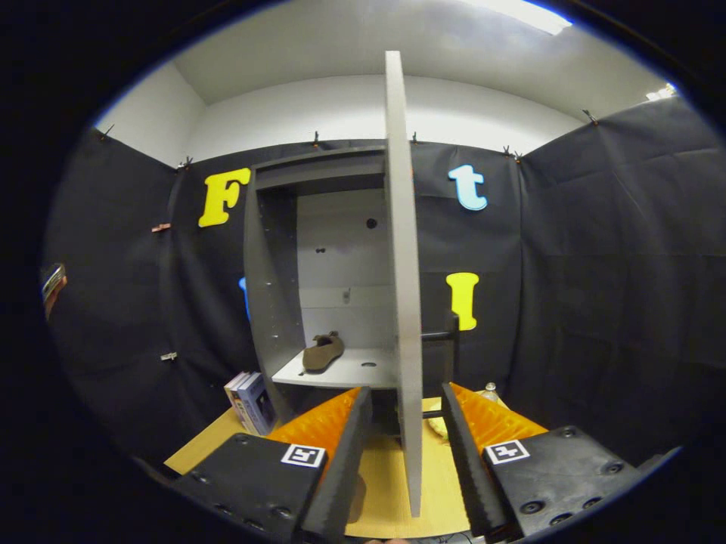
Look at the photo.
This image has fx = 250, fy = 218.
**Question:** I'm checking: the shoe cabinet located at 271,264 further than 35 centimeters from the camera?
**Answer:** Yes.

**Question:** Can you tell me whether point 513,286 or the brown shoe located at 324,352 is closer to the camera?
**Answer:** brown shoe located at 324,352

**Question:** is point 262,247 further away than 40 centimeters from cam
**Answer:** Yes.

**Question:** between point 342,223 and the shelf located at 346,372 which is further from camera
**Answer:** point 342,223

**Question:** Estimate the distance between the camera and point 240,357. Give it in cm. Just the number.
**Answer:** 93.6

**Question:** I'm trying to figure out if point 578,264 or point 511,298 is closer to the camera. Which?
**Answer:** point 578,264

